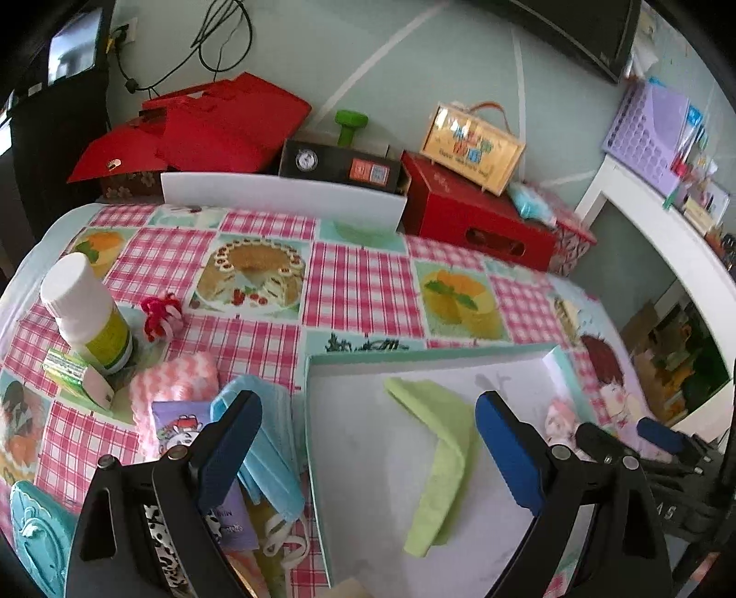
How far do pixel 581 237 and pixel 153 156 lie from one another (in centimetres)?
93.2

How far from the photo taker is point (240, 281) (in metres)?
0.268

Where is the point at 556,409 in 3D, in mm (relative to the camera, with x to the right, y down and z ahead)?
(188, 91, 222)

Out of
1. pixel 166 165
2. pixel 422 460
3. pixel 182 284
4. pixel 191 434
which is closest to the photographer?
pixel 191 434

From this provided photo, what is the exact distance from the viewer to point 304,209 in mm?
391

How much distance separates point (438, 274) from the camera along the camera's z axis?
347 millimetres

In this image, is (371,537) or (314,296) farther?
(314,296)

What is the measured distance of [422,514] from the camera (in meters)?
0.154

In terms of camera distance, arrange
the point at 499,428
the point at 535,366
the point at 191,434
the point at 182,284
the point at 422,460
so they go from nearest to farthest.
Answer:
the point at 499,428, the point at 191,434, the point at 422,460, the point at 182,284, the point at 535,366

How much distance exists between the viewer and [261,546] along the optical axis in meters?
0.130

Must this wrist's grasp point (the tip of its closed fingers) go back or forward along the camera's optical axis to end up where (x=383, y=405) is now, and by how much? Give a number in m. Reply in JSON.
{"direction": "forward", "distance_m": 0.089}

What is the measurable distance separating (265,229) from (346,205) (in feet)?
0.437

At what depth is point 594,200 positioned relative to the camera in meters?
0.555

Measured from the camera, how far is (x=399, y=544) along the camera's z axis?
0.150 m

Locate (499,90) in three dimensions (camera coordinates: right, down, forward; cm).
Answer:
(31.7, -53.9, 45.6)

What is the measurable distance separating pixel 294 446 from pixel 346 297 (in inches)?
6.23

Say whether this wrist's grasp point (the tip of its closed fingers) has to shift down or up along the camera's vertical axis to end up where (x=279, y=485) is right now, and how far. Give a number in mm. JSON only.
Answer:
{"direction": "down", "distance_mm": 62}

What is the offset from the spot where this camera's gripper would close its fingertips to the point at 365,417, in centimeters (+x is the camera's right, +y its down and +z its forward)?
(-0.1, 4.4, 7.9)

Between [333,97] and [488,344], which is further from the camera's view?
[333,97]

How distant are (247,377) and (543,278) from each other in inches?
19.13

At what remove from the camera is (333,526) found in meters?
0.150

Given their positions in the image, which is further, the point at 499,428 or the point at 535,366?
the point at 535,366

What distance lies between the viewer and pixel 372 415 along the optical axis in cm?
21.3

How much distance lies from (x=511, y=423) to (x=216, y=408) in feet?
0.444

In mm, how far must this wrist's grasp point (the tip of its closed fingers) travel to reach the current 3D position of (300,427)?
93

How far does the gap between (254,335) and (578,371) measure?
40.8 centimetres

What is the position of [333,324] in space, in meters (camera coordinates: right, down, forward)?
(-0.031, 0.008, 0.262)
